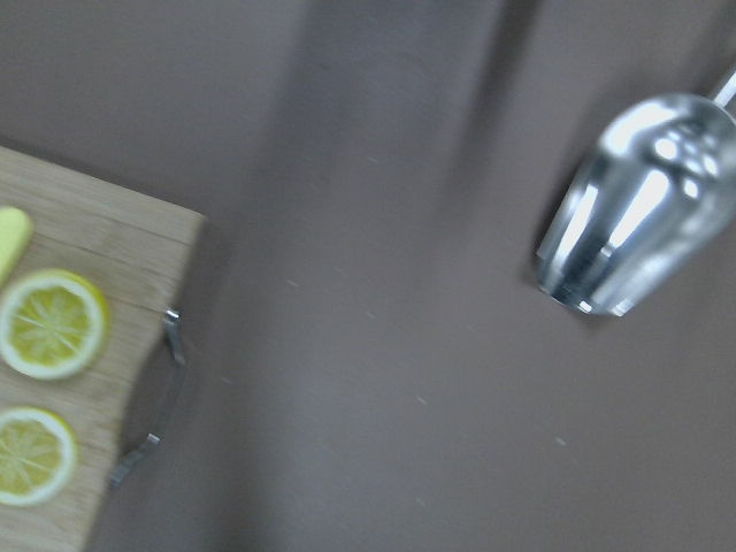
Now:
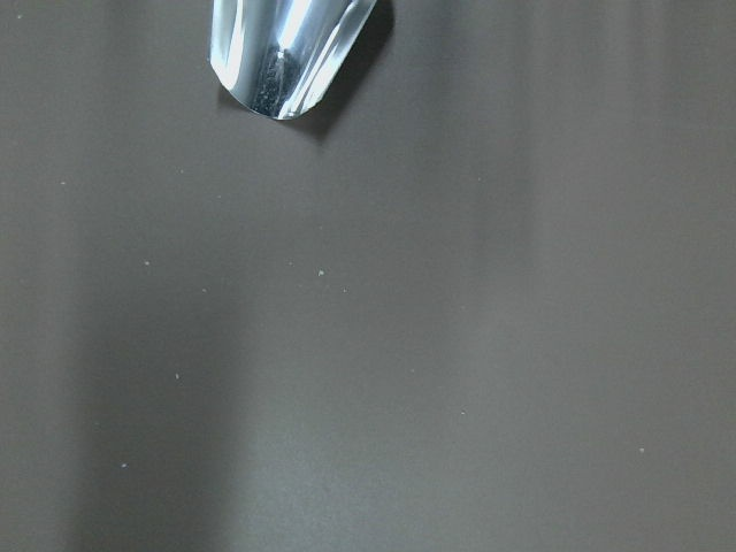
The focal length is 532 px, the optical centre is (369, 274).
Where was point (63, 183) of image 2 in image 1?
[372, 317]
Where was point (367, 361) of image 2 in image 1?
[582, 526]
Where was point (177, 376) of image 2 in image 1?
[426, 505]
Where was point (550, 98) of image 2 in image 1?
out of view
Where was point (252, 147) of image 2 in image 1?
[535, 324]
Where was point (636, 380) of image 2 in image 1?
out of view
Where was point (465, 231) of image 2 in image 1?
[687, 435]
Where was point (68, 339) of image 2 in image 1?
[344, 453]
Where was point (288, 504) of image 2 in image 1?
out of view
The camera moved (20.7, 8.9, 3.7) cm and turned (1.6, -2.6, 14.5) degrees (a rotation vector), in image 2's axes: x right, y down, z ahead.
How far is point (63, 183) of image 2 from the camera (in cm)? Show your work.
In image 1: (372, 317)
Lens distortion: small
Corrected for the turn = (372, 317) rotated by (-1.6, 2.6, -14.5) degrees = (409, 327)
Disparity in x = 409 - 63 = 346 px
Pixels from centre = 409 - 369 = 40 px
Depth = (focal length * move right - pixels from centre * move ahead) / disparity = (532 * 20.7 - 40 * 3.7) / 346 = (11012.4 - 148) / 346 = 10864.4 / 346 = 31.4 cm
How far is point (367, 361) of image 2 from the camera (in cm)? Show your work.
In image 1: (582, 526)
Lens distortion: small
Corrected for the turn = (582, 526) rotated by (-1.6, 2.6, -14.5) degrees = (674, 483)
Disparity in x = 674 - 367 = 307 px
Pixels from centre = 674 - 369 = 305 px
Depth = (focal length * move right - pixels from centre * move ahead) / disparity = (532 * 20.7 - 305 * 3.7) / 307 = (11012.4 - 1128.5) / 307 = 9883.9 / 307 = 32.2 cm
